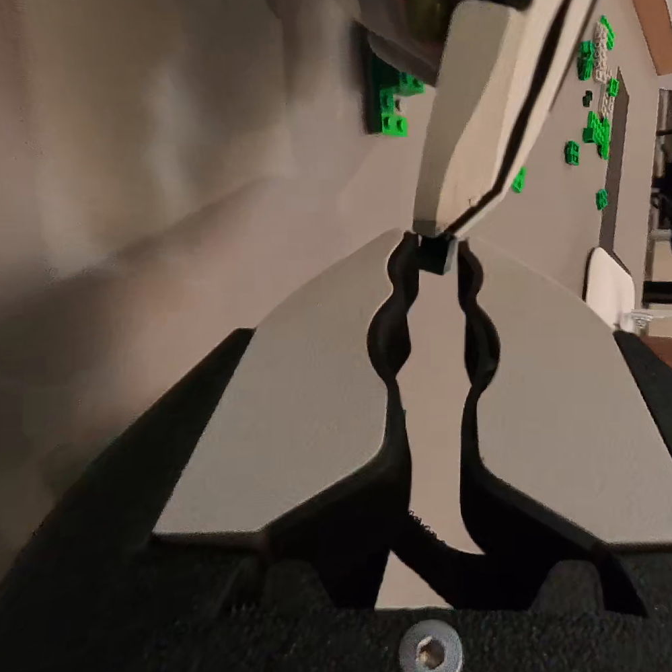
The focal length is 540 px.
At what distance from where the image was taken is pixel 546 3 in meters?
0.11

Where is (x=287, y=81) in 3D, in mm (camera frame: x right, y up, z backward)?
(-15, 86, -178)

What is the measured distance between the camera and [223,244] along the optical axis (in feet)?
0.55

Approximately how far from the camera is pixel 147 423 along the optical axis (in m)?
0.09

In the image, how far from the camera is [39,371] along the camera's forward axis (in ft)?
0.45

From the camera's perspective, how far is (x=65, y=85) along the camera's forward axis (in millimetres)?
133

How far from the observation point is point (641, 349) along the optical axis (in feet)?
0.28

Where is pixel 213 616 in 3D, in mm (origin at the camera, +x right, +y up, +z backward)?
(-11, -28, -62)

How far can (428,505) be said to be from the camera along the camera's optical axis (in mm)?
265

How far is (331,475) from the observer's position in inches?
2.88

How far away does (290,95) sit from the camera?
0.588 feet
